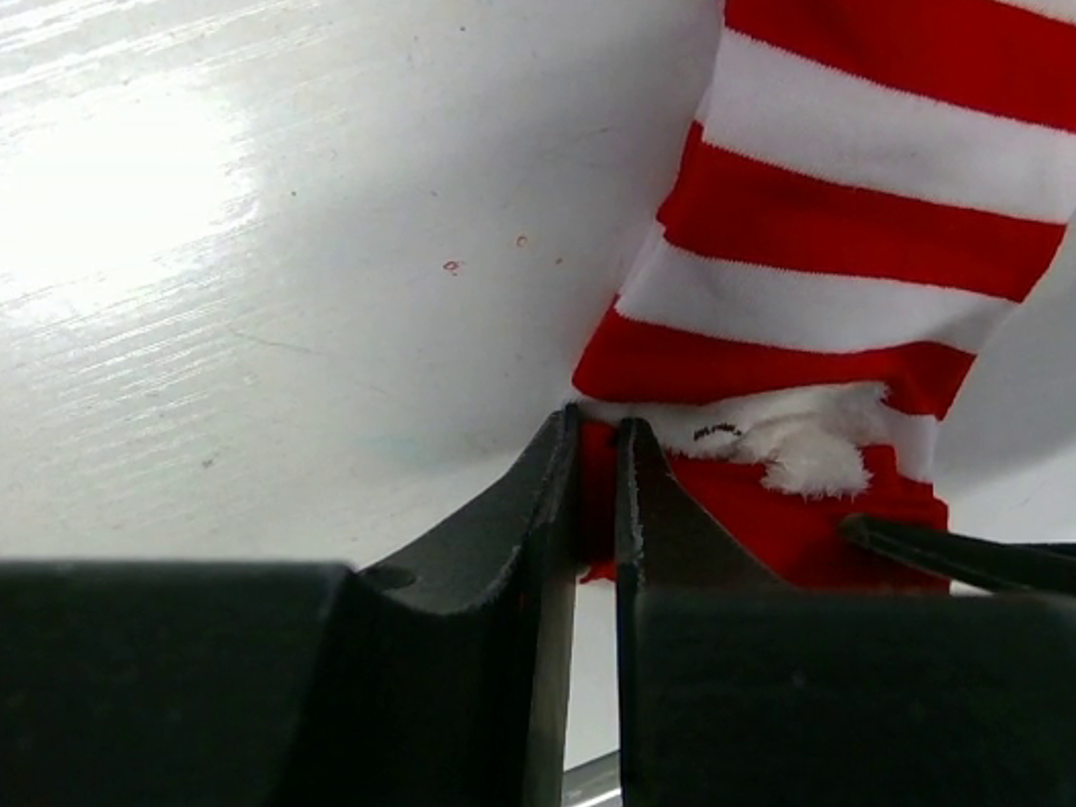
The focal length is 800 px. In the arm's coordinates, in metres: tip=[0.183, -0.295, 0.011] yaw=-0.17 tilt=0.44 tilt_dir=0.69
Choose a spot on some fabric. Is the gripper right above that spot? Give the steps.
Fabric: pixel (954, 17)
Going straight down, the gripper lands at: (595, 412)
Gap right in the image ≈ 0.059 m
Gap up in the image ≈ 0.070 m
Image right, in the arm's axes = (cos(yaw), sin(yaw)) = (cos(-0.17), sin(-0.17)) = (0.986, -0.169)
Image up, in the arm's axes = (-sin(yaw), cos(yaw)) = (0.169, 0.986)
Move = gap right * image right + gap up * image up = 0.059 * (0.986, -0.169) + 0.070 * (0.169, 0.986) = (0.070, 0.059) m
Goal = tip + move = (0.183, -0.295) + (0.070, 0.059) = (0.253, -0.236) m
Distance to move = sqrt(0.070^2 + 0.059^2) = 0.092 m
Lined up (within 0.02 m)? 0.092 >= 0.02, so no
